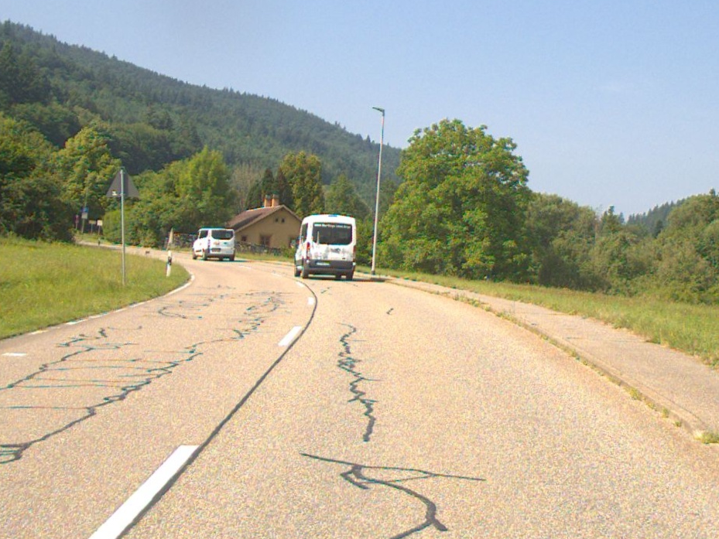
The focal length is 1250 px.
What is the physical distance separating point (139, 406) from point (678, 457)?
481 cm

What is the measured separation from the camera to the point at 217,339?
1805 centimetres

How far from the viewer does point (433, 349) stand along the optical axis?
1675cm

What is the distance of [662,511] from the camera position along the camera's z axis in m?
6.93

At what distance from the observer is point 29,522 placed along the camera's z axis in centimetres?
665

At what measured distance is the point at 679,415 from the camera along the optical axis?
409 inches

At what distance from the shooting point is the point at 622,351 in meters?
15.8

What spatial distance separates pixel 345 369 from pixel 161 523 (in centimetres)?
768

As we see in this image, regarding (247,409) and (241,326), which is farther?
(241,326)

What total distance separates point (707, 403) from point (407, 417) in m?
2.69

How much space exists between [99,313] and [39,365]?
900 centimetres

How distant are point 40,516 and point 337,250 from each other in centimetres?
4182

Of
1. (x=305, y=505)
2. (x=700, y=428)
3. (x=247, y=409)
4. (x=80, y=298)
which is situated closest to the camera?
(x=305, y=505)

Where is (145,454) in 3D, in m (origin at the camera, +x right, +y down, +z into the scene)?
(-1.46, 1.20, 8.64)

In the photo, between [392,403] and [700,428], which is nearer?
[700,428]

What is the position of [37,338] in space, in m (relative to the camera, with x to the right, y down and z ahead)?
(-4.43, 0.90, 17.53)

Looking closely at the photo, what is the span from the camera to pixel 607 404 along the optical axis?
11.3 meters

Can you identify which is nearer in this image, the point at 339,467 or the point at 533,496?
the point at 533,496

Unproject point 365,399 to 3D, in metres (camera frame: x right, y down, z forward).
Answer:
(0.06, 1.14, 11.59)

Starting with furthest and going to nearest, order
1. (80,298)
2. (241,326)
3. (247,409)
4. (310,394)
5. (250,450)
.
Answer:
(80,298) → (241,326) → (310,394) → (247,409) → (250,450)

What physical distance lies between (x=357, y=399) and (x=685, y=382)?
3.39 m

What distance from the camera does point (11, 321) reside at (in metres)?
19.3

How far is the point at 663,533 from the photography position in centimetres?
648
